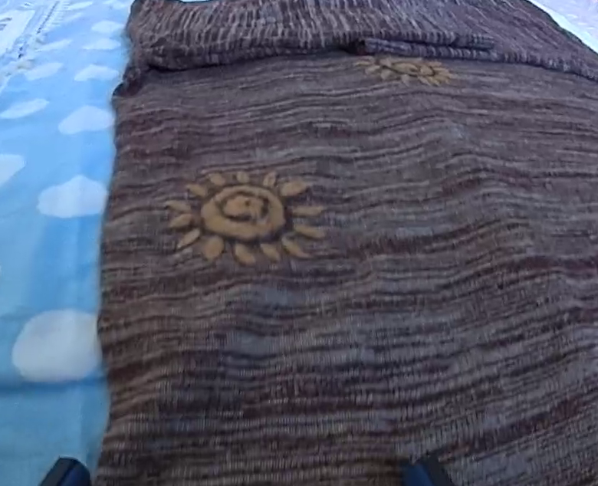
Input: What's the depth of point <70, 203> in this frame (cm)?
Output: 17.3
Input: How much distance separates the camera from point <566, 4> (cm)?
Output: 58.1
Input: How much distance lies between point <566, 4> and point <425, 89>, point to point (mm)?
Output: 579
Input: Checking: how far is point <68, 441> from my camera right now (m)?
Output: 0.106
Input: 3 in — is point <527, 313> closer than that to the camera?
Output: No.
